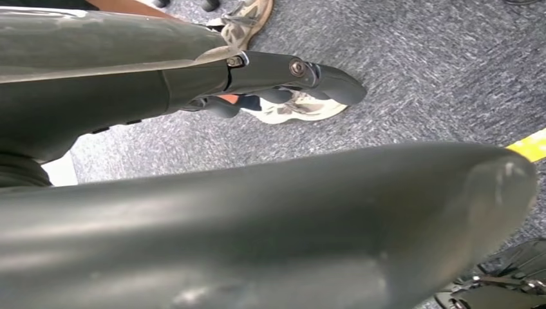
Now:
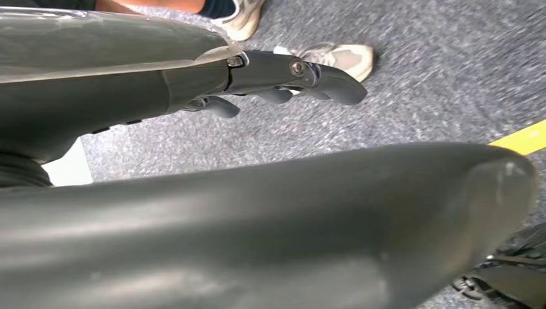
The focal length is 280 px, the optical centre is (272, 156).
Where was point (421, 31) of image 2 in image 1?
[395, 63]
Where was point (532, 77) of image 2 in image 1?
[498, 104]
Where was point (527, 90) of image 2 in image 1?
[495, 116]
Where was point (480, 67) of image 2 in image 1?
[450, 96]
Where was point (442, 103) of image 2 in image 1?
[420, 129]
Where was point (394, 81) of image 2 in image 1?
[374, 108]
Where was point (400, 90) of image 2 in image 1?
[380, 117]
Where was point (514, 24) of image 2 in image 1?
[477, 57]
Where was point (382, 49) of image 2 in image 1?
[361, 80]
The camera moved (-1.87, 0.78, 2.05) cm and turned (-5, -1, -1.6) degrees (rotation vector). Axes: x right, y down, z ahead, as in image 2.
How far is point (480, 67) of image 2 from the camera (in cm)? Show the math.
In image 1: (450, 96)
Lens distortion: small
Without the rotation = (450, 96) rotated by (5, 1, 1.6) degrees = (463, 74)
Disparity in x = 463 - 480 = -17 px
Pixels from centre = 463 - 272 = 191 px
Depth = (focal length · move right - pixels from centre · move ahead) / disparity = (280 · (-1.87) - 191 · 2.05) / (-17) = (-523.6 - 391.55) / (-17) = -915.15 / (-17) = 53.8 cm
